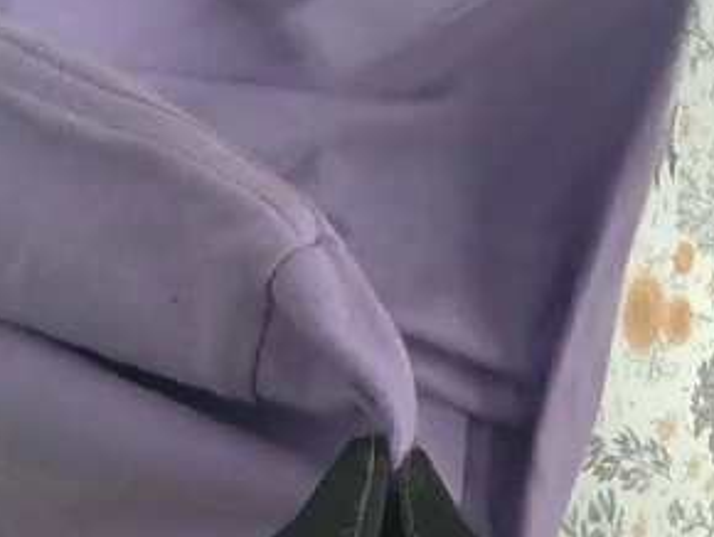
Which one is deeper in the image, pixel 114,316 or pixel 707,33?
[A] pixel 707,33
[B] pixel 114,316
-> [A]
How far is pixel 510,299 from me, looking through this camera?
[A] 0.347 m
[B] 0.200 m
-> [A]
I'm trying to tell which is farther from the camera, pixel 289,124 or pixel 220,326.
[A] pixel 289,124
[B] pixel 220,326
-> [A]
Say whether pixel 473,23 is located less than 0.67 m from the camera that shot this.
[A] Yes
[B] No
-> [A]
camera to pixel 195,535 distance pls
[A] 0.170 m
[B] 0.113 m
[C] 0.256 m
[D] 0.385 m
-> [A]
Say how far pixel 220,326 is from pixel 510,299.
[A] 0.196 m
[B] 0.102 m
[C] 0.053 m
-> [A]
